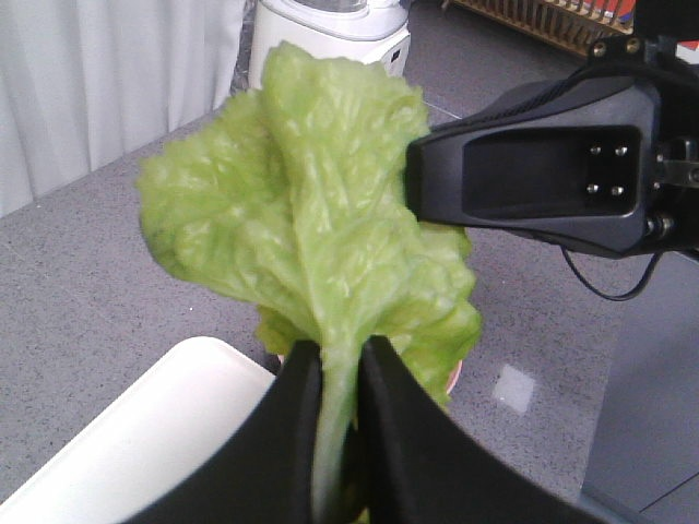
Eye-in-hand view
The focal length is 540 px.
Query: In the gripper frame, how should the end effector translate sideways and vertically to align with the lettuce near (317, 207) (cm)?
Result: Left 0.4 centimeters, up 3.4 centimeters
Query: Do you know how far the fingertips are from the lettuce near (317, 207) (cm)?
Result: Around 3.7 centimeters
